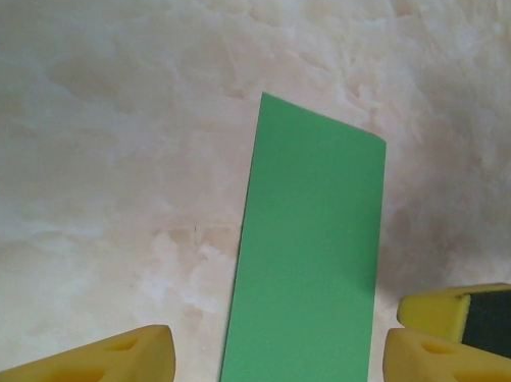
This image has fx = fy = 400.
Q: How much left-right adjustment before the fingers are lined up with the green paper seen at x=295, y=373?
A: right: 9 millimeters
Q: Along the direction of approach, how far does the green paper lie ahead of the tips?
A) 86 millimeters B) 290 millimeters C) 47 millimeters D) 158 millimeters
A: A) 86 millimeters
Q: Teleop question: on the wrist feed, do I drive up or down to aim at the green paper?
A) up B) down
A: B) down
